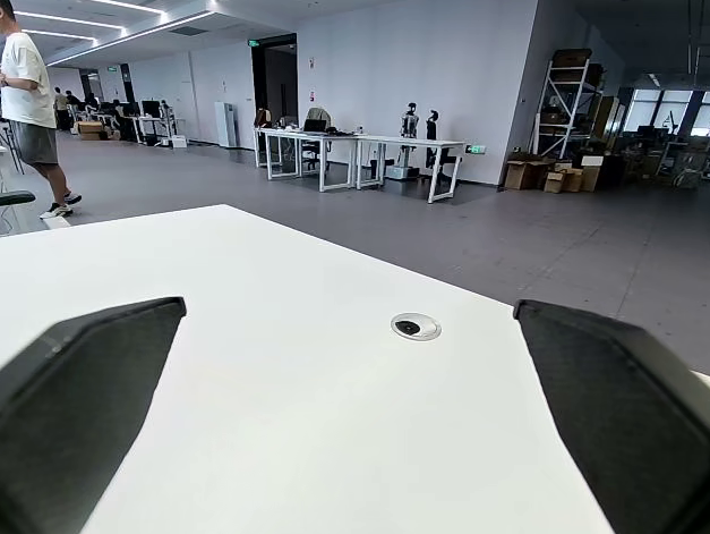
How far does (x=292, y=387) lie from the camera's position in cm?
30.9

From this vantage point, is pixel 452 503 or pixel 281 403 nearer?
pixel 452 503

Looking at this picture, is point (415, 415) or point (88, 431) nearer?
point (88, 431)

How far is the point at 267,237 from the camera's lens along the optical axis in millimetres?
720

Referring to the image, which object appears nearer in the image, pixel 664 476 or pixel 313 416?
pixel 664 476

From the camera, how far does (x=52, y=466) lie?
50 mm

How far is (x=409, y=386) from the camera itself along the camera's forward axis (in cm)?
31.5

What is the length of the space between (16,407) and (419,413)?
280 mm

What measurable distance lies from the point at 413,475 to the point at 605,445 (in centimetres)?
20.1

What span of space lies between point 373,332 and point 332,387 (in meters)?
0.103

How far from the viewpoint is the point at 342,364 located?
34.2cm

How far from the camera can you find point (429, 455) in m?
0.247

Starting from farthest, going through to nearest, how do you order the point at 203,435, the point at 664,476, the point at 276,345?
1. the point at 276,345
2. the point at 203,435
3. the point at 664,476

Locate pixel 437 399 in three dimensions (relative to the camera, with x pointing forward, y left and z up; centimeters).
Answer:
(30.1, -7.4, -11.8)

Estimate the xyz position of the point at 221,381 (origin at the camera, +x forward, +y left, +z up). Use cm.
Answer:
(31.2, 12.4, -10.6)

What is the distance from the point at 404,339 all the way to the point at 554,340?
314mm

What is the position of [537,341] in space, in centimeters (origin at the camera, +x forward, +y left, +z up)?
(8.8, -4.7, -1.9)

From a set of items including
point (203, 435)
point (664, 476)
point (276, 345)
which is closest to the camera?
point (664, 476)

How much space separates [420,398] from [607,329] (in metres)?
0.257

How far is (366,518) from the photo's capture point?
0.668 feet

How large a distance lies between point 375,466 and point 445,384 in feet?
0.368

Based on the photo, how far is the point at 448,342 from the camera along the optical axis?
1.257 ft

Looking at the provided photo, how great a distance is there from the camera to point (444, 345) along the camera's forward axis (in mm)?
378
